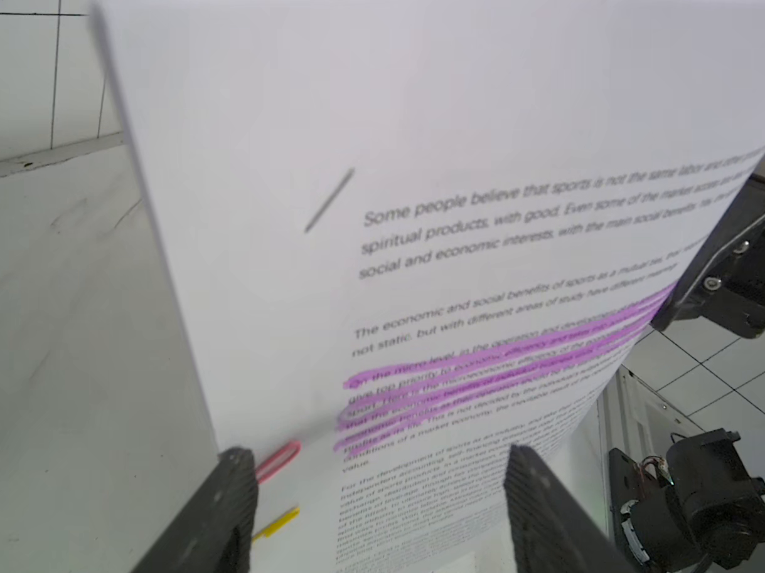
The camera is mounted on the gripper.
Query: A gripper starting at the camera moves straight at a fixed speed. Which of the yellow paperclip at pixel (279, 521) or the purple-highlighted document at pixel (465, 141) takes less time to reach?
Result: the purple-highlighted document
Query: At a constant speed, which of the yellow paperclip at pixel (279, 521) or the purple-highlighted document at pixel (465, 141) would the camera reach later if heading straight for it?
Result: the yellow paperclip
Query: Measured horizontally, which is nearer the left border of the photo: the purple-highlighted document at pixel (465, 141) or the yellow paperclip at pixel (279, 521)?
Result: the yellow paperclip
Query: Suppose an object were set at the exact midpoint of the purple-highlighted document at pixel (465, 141) and the yellow paperclip at pixel (279, 521). Would it show up left of the purple-highlighted document at pixel (465, 141) in the image?
Result: yes
